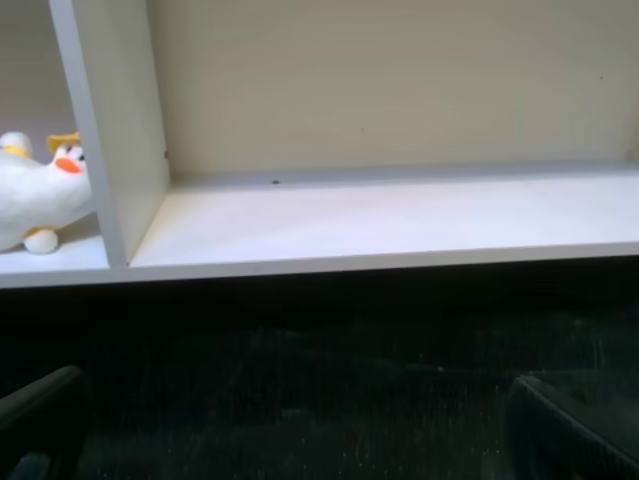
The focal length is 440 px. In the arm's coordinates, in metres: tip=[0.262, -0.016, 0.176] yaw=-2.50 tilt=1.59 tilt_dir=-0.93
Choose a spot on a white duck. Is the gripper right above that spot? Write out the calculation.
White duck: at (7, 198)
Where the gripper would land: below the picture
Error right in the picture ≈ -0.207 m
Error up in the picture ≈ 0.204 m
Picture right, in the arm's axes = (cos(yaw), sin(yaw)) = (cos(-2.50), sin(-2.50)) = (-0.801, -0.598)
Picture up, in the arm's axes = (-sin(yaw), cos(yaw)) = (0.598, -0.801)
Move = error right × picture right + error up × picture up = -0.207 × (-0.801, -0.598) + 0.204 × (0.598, -0.801) = (0.288, -0.040) m
Target = tip + move = (0.262, -0.016) + (0.288, -0.040) = (0.550, -0.056) m
Length of the move = √(0.288² + (-0.040)²) = 0.291 m
Lined up (within 0.02 m)? 0.291 ≥ 0.02, so no
